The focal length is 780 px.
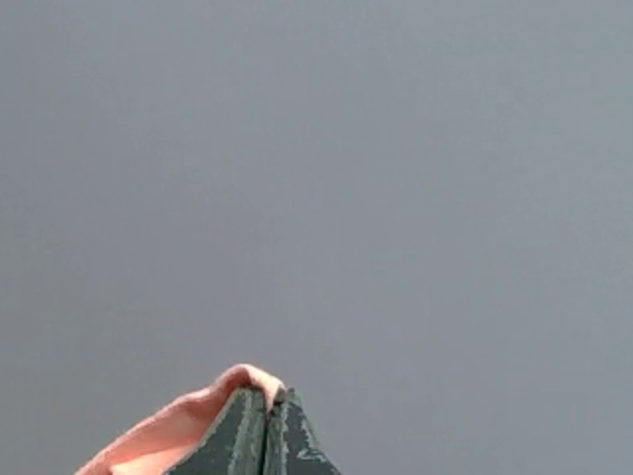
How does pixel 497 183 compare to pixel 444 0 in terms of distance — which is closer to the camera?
pixel 444 0

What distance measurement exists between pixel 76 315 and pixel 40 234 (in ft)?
0.230

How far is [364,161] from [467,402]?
26.2 cm

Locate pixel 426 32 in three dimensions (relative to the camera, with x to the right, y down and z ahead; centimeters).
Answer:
(7.6, -14.1, 55.4)

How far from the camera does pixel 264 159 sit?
1.864 ft

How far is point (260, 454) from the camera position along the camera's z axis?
0.109 meters

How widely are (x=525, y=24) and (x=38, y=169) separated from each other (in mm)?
356

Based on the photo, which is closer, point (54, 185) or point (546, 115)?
point (54, 185)

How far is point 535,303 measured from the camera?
26.57 inches

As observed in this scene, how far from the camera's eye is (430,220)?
0.619 metres

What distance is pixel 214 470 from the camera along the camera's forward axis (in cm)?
9.8

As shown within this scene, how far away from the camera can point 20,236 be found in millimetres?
553

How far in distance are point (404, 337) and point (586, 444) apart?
0.251 metres

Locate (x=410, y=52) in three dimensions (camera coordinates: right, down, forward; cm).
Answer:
(6.5, -12.8, 55.7)

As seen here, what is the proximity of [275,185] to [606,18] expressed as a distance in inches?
10.50

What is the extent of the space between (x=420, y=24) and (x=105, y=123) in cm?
22.6

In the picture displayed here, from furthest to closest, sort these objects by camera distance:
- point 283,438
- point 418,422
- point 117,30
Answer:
1. point 418,422
2. point 117,30
3. point 283,438

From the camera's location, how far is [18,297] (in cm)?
57.0

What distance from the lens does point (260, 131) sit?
559mm

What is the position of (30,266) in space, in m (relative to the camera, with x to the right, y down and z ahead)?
(-0.209, 0.021, 0.563)

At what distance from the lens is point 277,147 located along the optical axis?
1.859 ft

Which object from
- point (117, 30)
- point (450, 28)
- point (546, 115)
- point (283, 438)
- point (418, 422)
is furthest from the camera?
point (418, 422)

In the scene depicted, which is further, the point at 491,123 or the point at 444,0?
the point at 491,123
